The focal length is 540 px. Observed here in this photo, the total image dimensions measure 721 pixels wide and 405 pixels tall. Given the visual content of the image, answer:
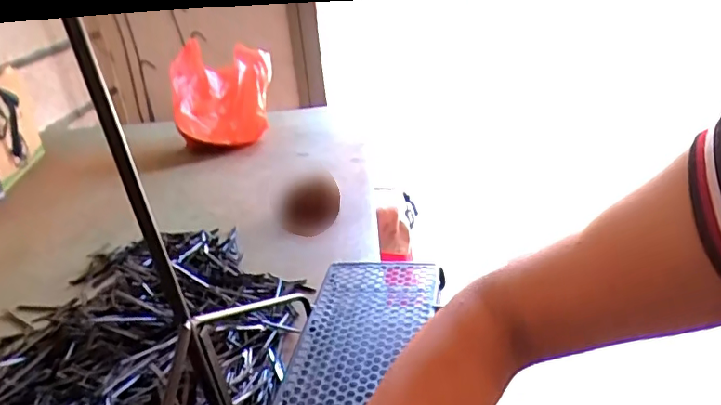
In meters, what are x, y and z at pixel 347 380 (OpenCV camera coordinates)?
(-0.016, 0.210, 0.642)

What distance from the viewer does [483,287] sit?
337mm

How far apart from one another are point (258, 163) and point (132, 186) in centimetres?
80.1

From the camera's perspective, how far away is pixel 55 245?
0.97 metres

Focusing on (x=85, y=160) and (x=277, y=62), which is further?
(x=277, y=62)

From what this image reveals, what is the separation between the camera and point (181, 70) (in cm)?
128.9

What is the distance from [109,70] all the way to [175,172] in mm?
869

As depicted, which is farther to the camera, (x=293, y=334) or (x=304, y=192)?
(x=304, y=192)

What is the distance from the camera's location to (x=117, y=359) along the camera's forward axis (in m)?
0.58

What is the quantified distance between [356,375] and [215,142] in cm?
73.4

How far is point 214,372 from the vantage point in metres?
0.41

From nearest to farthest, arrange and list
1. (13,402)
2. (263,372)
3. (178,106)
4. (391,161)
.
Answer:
(13,402)
(263,372)
(391,161)
(178,106)

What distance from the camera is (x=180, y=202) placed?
1.08 m

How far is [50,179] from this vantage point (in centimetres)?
121.8

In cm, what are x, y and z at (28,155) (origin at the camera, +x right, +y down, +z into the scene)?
(-77.4, -10.9, 126.6)

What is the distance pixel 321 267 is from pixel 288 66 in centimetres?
92.3

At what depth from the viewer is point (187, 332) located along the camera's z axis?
37.2cm

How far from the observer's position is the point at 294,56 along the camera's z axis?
5.133 ft

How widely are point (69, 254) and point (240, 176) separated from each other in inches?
12.96

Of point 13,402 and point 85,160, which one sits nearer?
point 13,402

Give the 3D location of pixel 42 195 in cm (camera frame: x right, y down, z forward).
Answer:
(-67.5, -1.5, 115.2)

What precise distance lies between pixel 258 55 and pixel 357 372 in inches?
32.92

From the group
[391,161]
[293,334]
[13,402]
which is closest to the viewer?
[13,402]
